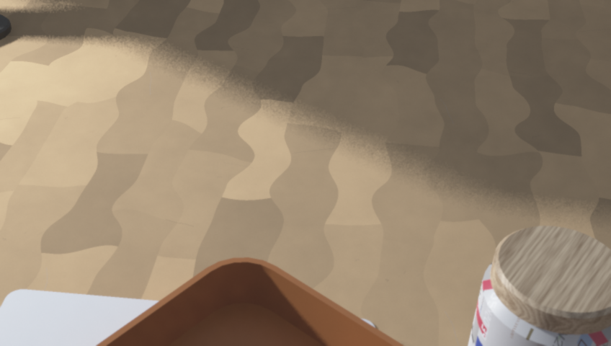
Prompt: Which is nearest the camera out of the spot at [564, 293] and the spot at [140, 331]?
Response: the spot at [564, 293]

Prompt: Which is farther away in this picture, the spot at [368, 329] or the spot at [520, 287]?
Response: the spot at [368, 329]

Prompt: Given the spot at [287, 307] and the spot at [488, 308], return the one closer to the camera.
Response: the spot at [488, 308]

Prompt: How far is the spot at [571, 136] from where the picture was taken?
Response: about 0.734 m

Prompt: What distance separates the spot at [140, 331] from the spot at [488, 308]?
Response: about 0.198 m

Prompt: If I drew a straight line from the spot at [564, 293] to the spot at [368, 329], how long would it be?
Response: about 0.122 m

